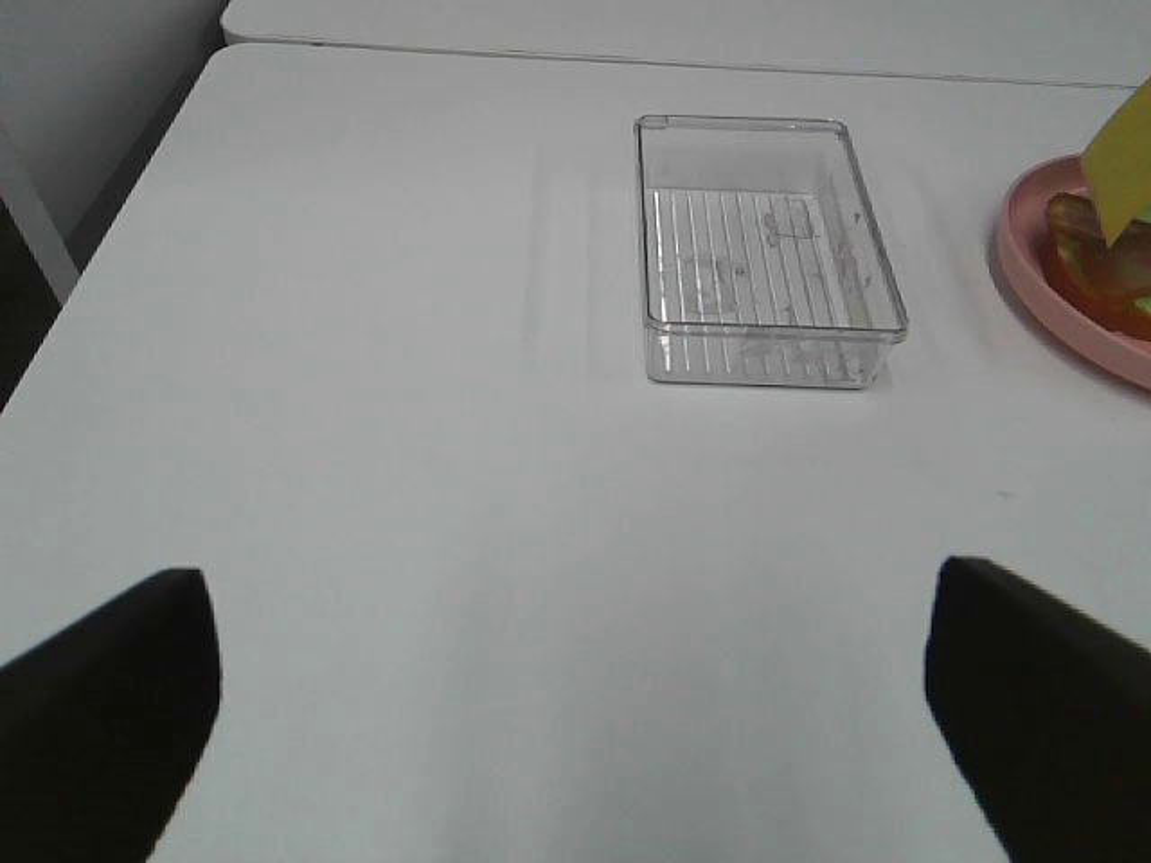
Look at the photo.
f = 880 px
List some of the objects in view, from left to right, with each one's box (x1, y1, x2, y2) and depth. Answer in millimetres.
clear plastic basket: [635, 115, 906, 388], 545 mm
pink plate: [996, 156, 1151, 388], 548 mm
brown food item: [1041, 192, 1151, 340], 496 mm
yellow object: [1081, 81, 1151, 246], 489 mm

